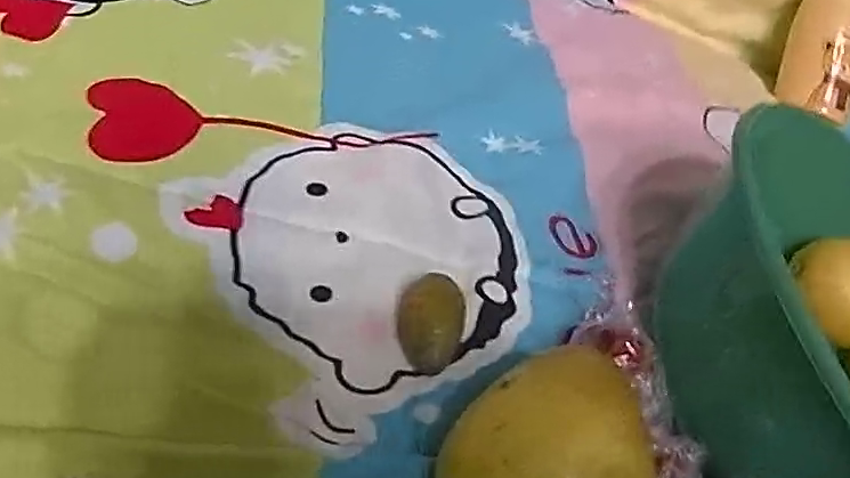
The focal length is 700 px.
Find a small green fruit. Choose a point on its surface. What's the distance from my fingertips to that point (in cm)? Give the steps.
Where the fingertips would meet: pixel (423, 471), depth ≈ 13.1 cm
Small green fruit: pixel (430, 318), depth ≈ 20.3 cm
Ahead = object depth − fingertip depth = 20.3 − 13.1 = 7.2 cm
Right of the fingertips ≈ 0.2 cm
Down from the fingertips ≈ -2.6 cm
Total distance = √(ahead² + right² + down²) = √(7.2² + 0.2² + (-2.6)²) = 7.7 cm
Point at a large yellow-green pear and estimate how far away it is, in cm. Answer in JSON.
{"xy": [544, 474], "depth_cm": 14.6}
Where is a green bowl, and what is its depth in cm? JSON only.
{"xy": [753, 341], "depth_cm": 18.9}
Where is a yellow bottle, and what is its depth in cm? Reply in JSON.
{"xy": [833, 33], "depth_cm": 44.1}
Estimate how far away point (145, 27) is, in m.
0.24
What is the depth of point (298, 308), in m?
0.20
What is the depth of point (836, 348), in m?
0.29
